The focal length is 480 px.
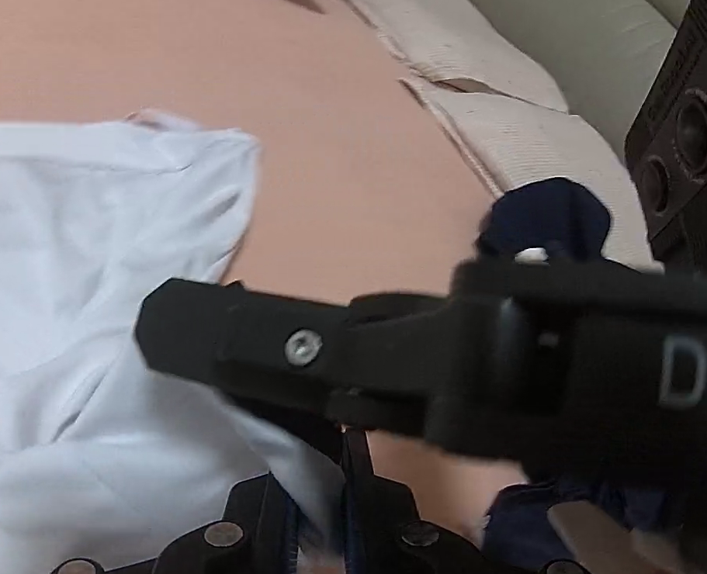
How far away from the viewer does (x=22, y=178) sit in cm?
20.4

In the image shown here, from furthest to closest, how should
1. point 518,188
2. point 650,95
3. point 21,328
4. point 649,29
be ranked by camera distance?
point 649,29, point 518,188, point 21,328, point 650,95

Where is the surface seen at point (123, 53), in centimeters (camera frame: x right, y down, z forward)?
(-18.1, -19.3, 32.3)

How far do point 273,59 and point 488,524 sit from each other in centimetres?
45.1

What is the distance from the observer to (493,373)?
0.041 m

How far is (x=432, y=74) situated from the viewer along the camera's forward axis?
65.5 cm

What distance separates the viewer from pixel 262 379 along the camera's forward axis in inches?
2.93

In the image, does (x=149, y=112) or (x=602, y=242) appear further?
(x=602, y=242)

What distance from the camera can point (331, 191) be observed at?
36.7 cm

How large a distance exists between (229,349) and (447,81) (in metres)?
0.693

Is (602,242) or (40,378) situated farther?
(602,242)

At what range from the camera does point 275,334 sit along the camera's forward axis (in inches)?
2.96

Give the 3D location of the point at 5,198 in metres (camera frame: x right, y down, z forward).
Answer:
(-0.176, -0.049, 0.196)

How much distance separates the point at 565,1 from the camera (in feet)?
2.745

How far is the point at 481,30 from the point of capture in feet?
2.795

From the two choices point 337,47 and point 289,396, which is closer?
point 289,396

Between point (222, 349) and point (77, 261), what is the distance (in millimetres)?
163

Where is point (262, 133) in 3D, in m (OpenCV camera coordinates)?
(-0.070, -0.123, 0.361)

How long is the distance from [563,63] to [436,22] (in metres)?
0.322

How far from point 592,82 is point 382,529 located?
3.234ft

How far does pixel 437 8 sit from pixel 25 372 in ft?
3.026

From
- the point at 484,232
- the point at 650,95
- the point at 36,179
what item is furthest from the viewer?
the point at 484,232

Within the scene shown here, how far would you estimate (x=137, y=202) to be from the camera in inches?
9.48
